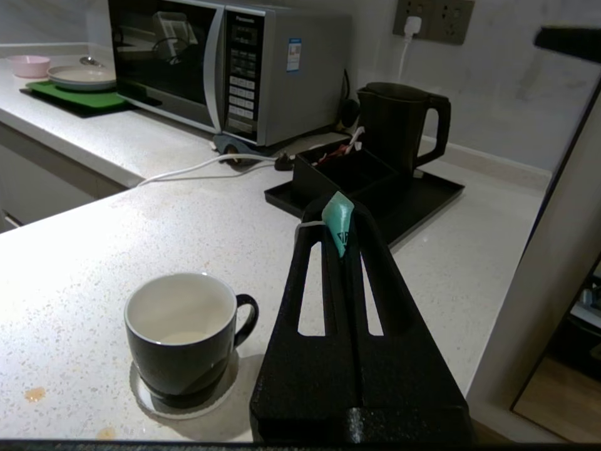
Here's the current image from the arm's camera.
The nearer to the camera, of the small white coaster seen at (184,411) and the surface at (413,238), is the small white coaster seen at (184,411).
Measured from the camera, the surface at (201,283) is 14.9 inches away.
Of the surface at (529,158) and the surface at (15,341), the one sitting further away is the surface at (529,158).
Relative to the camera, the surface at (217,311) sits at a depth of 14.7 inches.
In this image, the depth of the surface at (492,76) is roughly 35.7 inches.
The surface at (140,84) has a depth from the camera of 39.7 inches.
